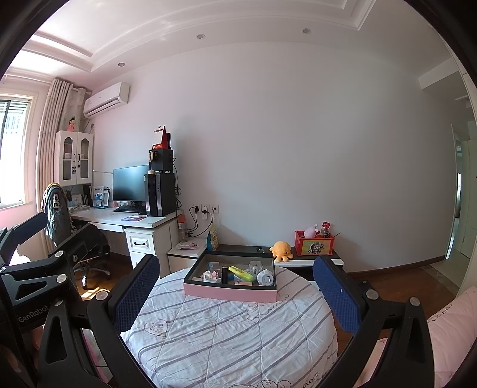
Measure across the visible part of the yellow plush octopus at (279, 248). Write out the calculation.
Physical span ≈ 18.6 cm
Opposite edges: (276, 241), (286, 262)
Apparent span = √((286 - 276)² + (262 - 241)²) = 23 px
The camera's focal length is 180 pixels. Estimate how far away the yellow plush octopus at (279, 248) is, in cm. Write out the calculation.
Distance = focal length × physical span / apparent span = 180 × 18.6 / 23 = 145.6 cm
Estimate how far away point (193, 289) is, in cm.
51.3
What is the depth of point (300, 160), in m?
1.568
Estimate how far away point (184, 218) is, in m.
1.703
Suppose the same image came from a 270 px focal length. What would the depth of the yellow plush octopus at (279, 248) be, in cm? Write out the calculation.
Distance = focal length × physical span / apparent span = 270 × 18.6 / 23 = 218.3 cm
